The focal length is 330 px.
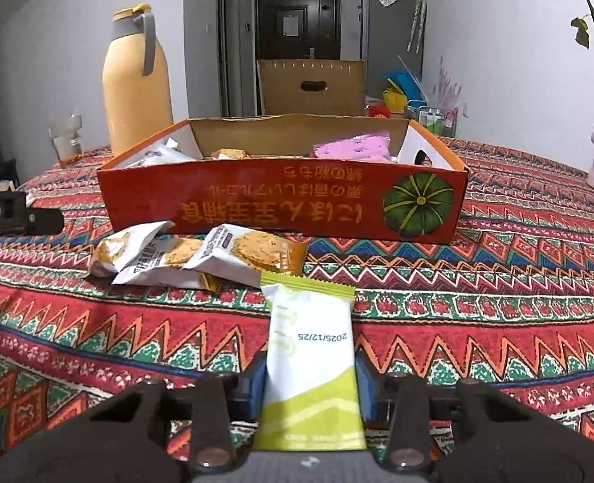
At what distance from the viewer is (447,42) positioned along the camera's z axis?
1.831 metres

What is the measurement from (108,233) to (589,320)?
17.40 inches

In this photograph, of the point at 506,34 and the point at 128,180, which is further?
the point at 506,34

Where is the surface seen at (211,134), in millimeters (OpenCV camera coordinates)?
(-125, -159, 458)

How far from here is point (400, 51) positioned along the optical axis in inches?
98.86

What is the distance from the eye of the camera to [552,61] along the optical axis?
2.488 feet

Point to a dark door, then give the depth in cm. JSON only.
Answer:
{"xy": [297, 23], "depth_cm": 392.4}

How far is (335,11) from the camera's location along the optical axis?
377.3 centimetres

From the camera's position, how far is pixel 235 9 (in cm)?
324.4

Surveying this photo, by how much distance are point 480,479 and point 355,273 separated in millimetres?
195

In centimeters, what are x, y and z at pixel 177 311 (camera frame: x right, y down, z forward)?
(-7.8, 4.3, 20.1)

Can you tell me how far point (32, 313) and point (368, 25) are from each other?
3.090 m

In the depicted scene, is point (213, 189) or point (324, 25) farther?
point (324, 25)

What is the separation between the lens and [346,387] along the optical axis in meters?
0.110

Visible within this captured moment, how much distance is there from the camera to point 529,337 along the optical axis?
169 mm

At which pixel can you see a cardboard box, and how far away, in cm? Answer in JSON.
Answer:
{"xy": [311, 88], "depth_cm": 112.1}

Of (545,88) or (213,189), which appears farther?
(545,88)

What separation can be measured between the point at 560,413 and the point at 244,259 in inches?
8.62

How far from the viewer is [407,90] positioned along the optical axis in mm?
2350
